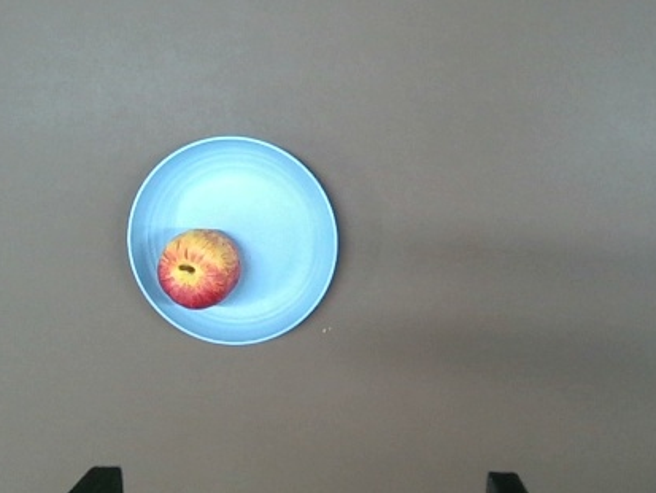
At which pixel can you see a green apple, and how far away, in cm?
No green apple visible

For this image, determine the depth of the apple. In cm, please. No need to be exact. Digits only.
55

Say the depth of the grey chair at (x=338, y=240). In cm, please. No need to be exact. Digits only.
Grey chair not found

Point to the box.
Box not found

At which pixel can you see the blue plate, and how far away, in cm?
(x=278, y=204), 60 centimetres

